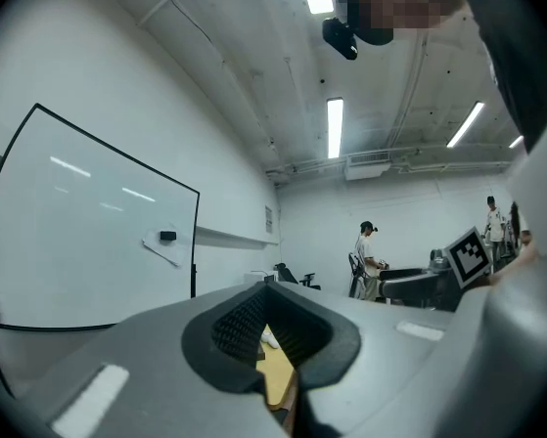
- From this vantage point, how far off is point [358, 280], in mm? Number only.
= 2140
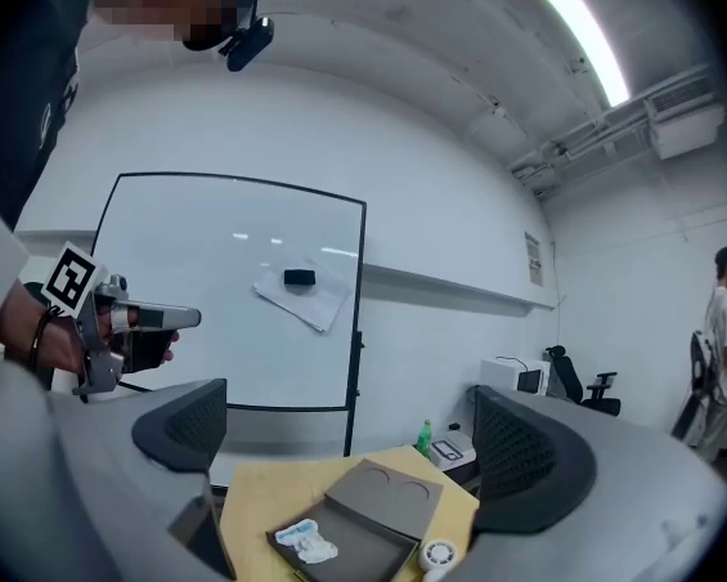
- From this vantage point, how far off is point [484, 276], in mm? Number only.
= 1395
